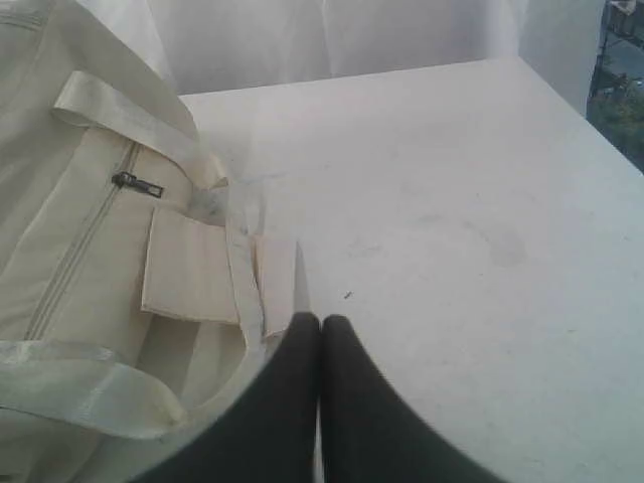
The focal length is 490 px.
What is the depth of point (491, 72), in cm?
66.5
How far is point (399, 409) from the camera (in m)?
0.079
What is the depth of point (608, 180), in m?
0.436
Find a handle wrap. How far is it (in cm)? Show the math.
Location: (192, 266)
Endpoints: (145, 262), (229, 270)
Apparent size = √((229 − 145)² + (270 − 262)²) = 84 px
Physical size ≈ 6.1 cm
Distance from the camera = focal length × physical size / apparent size = 490 × 6.1 / 84 = 35.6 cm
